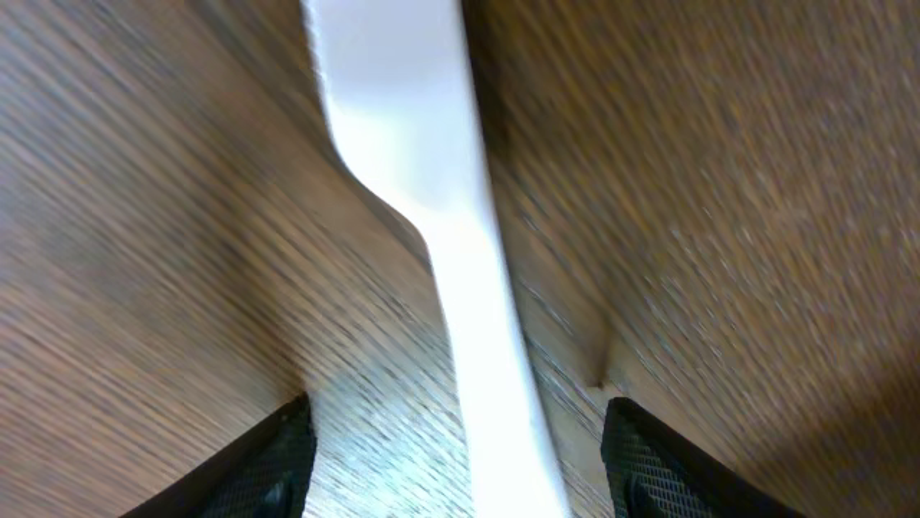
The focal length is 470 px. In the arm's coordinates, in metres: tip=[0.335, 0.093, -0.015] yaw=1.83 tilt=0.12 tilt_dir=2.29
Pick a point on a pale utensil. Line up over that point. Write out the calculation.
Pale utensil: pixel (388, 43)
Where the gripper would land: (455, 413)
Gap right in the picture: about -0.010 m
Gap up in the picture: about 0.070 m
Picture right, in the arm's axes = (cos(yaw), sin(yaw)) = (cos(1.83), sin(1.83)) = (-0.256, 0.967)
Picture up, in the arm's axes = (-sin(yaw), cos(yaw)) = (-0.967, -0.256)
Move = gap right * picture right + gap up * picture up = -0.010 * (-0.256, 0.967) + 0.070 * (-0.967, -0.256) = (-0.065, -0.028) m
New position = tip + move = (0.335, 0.093) + (-0.065, -0.028) = (0.270, 0.065) m
Distance to move = sqrt((-0.065)^2 + (-0.028)^2) = 0.071 m
Already lined up (within 0.02 m)? 0.071 >= 0.02, so no
